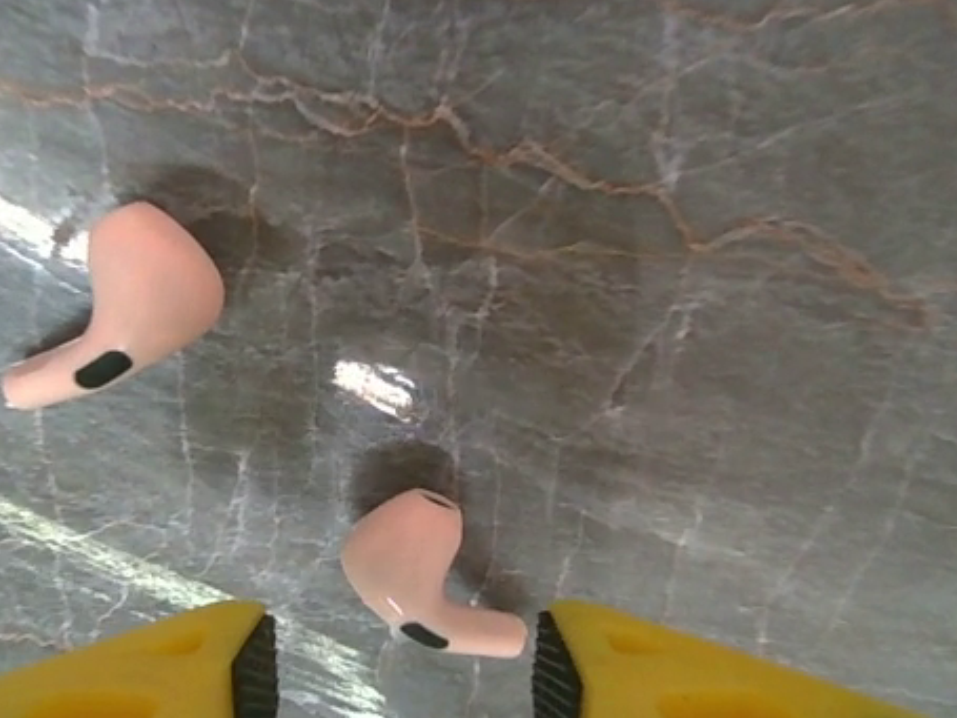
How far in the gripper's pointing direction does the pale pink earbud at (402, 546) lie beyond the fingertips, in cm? Approximately 1.3 cm.
